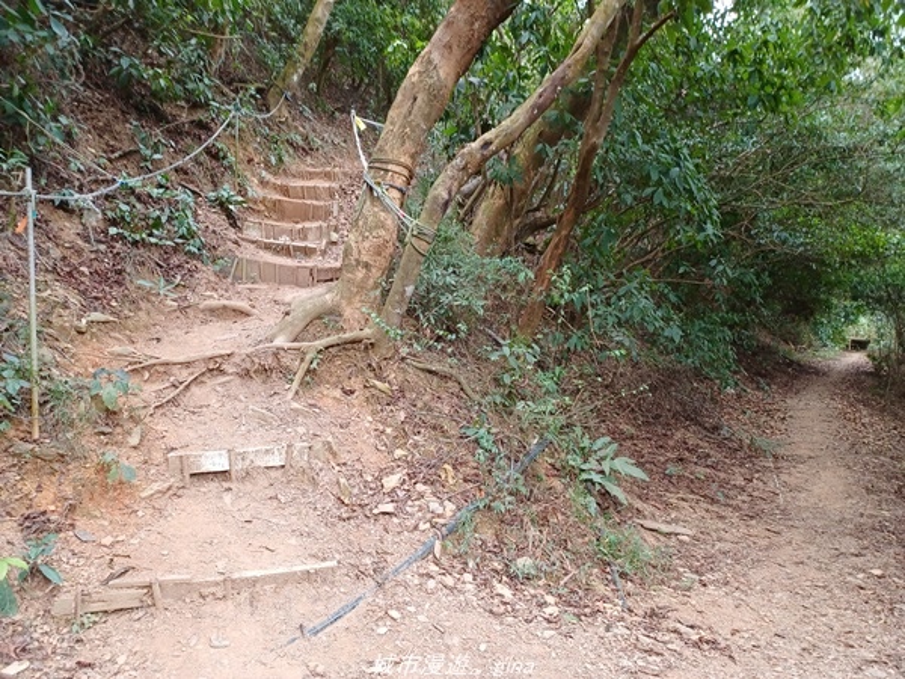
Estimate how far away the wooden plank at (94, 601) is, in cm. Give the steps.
Opposite edges: (51, 607), (149, 597)
Physical size ≈ 43.0 cm
Apparent size = √((149 - 51)² + (607 - 597)²) = 99 px
Focal length ≈ 650 px
Depth = focal length · physical size / apparent size = 650 · 43.0 / 99 = 282.3 cm
